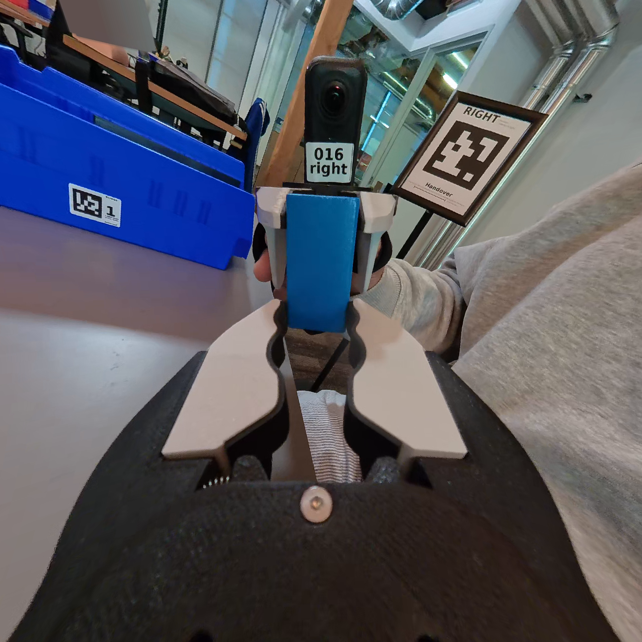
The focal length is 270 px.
How much distance separates the camera from point (590, 11)? Round it.
186 cm
Depth to point (287, 25), please. Round it.
464 cm
How far does point (2, 442) lie from the point of view of this shot? Round it.
12 cm
Less than 6 cm from the camera: is that where point (47, 492) is? True or false?
false
Give the depth of point (520, 69) relative to the camera. Round it.
239 cm
Figure out the depth difference between point (480, 276) and the closer point (565, 587)
Round it.
28 cm
Measure how far point (480, 276) and point (590, 11) are from each other. Round it.
307 cm
